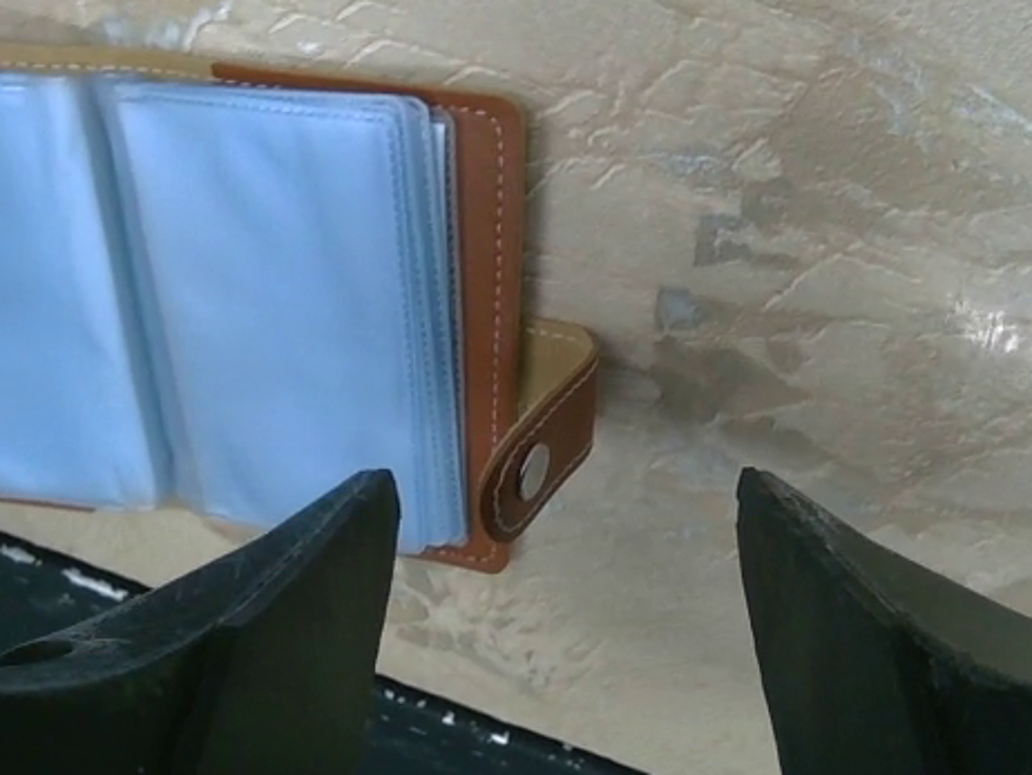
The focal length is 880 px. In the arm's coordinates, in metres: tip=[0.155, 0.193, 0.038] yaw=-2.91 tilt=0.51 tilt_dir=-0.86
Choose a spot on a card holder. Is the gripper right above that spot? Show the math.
Card holder: pixel (521, 423)
Going straight down, the gripper lands at: (594, 432)
Gap right in the image: about -0.010 m
Gap up in the image: about 0.007 m
Image right, in the arm's axes = (cos(yaw), sin(yaw)) = (cos(-2.91), sin(-2.91)) = (-0.973, -0.230)
Image up, in the arm's axes = (-sin(yaw), cos(yaw)) = (0.230, -0.973)
Move = gap right * image right + gap up * image up = -0.010 * (-0.973, -0.230) + 0.007 * (0.230, -0.973) = (0.011, -0.005) m
New position = tip + move = (0.155, 0.193) + (0.011, -0.005) = (0.166, 0.188) m
Length of the move = sqrt(0.011^2 + (-0.005)^2) = 0.012 m
Lined up (within 0.02 m)? 0.012 < 0.02, so yes
